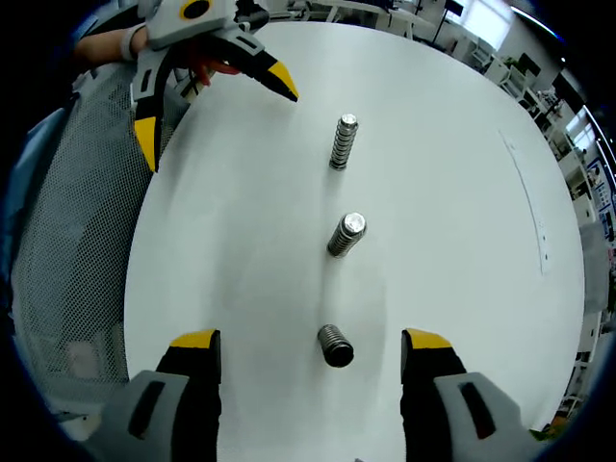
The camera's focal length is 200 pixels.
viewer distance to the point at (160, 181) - 0.180 m
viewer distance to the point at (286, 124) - 0.203 m
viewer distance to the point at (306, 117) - 0.207 m
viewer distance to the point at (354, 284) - 0.158 m
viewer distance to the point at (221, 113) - 0.210 m
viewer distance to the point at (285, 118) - 0.206 m
